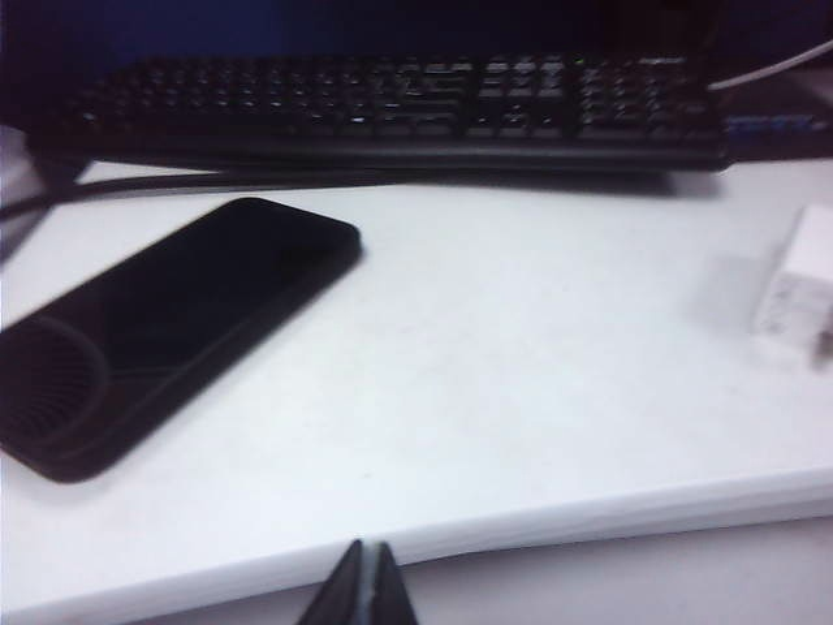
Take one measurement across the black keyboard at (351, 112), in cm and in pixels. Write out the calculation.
Actual span: about 43.0 cm
Endpoints: (56, 112), (715, 112)
Apparent span = 715 - 56 = 659 px
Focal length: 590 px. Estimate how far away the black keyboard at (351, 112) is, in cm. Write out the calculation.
Distance = focal length * actual span / apparent span = 590 * 43.0 / 659 = 38.5 cm
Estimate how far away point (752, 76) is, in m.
0.428
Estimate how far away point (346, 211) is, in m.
0.332
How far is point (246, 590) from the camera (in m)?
0.167
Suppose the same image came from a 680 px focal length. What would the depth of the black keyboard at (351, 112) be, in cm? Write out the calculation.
Distance = focal length * actual span / apparent span = 680 * 43.0 / 659 = 44.4 cm
